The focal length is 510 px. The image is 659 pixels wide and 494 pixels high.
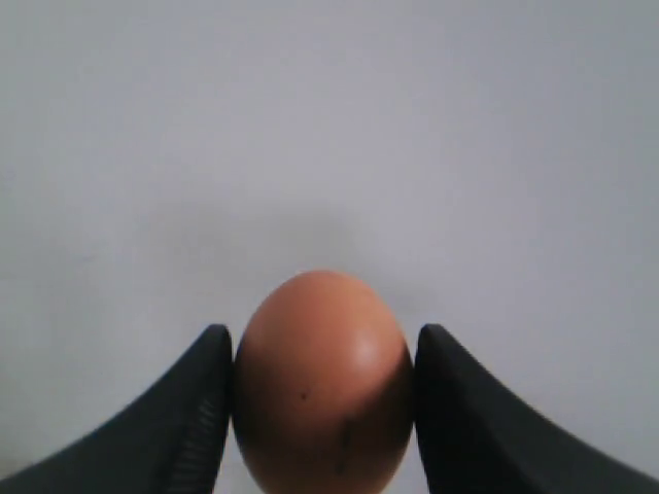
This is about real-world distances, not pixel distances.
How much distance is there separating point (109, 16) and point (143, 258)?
0.224 m

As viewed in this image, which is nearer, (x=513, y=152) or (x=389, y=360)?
(x=389, y=360)

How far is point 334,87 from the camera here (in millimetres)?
384

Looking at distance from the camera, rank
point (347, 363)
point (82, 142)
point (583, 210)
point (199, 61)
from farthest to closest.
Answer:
point (82, 142)
point (199, 61)
point (583, 210)
point (347, 363)

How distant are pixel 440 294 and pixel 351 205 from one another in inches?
3.95

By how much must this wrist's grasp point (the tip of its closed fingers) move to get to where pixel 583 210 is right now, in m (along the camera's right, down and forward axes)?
(0.175, -0.042, 0.229)

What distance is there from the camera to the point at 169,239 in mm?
492

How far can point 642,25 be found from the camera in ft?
1.035

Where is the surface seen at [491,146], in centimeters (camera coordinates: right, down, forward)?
(11.5, -5.6, 35.8)

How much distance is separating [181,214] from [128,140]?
8.3 centimetres

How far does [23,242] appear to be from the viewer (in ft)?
1.859

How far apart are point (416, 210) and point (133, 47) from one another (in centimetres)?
27.5

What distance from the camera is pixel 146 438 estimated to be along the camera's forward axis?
2.88 inches

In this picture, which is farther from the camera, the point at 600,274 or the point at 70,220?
the point at 70,220

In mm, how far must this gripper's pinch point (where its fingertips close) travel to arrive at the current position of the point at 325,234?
309

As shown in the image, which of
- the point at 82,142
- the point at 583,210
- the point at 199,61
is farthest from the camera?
the point at 82,142

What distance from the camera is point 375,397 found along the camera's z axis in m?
0.099

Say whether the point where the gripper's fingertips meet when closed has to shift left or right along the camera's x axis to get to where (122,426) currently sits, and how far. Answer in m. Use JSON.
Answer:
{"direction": "left", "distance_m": 0.030}

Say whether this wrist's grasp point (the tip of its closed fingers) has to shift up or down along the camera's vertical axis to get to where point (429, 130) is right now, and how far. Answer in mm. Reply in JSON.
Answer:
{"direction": "up", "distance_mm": 101}

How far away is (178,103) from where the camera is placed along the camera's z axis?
1.434 ft

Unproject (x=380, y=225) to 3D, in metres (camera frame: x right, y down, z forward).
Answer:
(0.042, 0.000, 0.407)

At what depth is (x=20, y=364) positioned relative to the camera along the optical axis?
62.8cm

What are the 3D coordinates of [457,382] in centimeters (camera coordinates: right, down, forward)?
(2.3, 2.8, 9.1)

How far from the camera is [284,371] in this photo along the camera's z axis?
99 mm

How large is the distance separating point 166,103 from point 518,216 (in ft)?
0.995

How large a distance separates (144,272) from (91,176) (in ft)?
0.352

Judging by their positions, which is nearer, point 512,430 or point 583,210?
point 512,430
